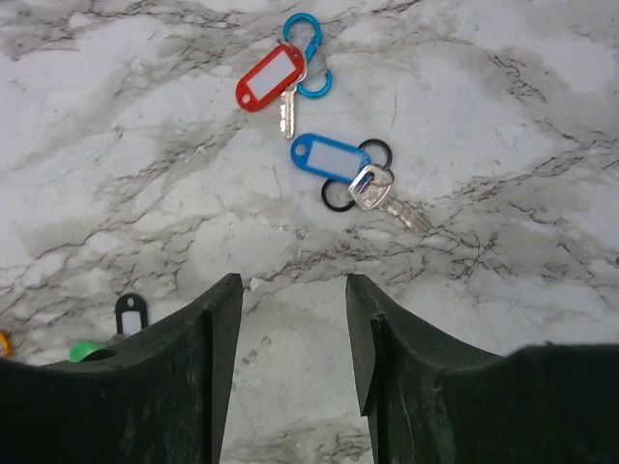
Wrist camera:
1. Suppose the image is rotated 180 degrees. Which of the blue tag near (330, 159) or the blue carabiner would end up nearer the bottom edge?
the blue carabiner
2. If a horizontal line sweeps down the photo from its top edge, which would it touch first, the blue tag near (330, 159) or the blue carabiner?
the blue carabiner
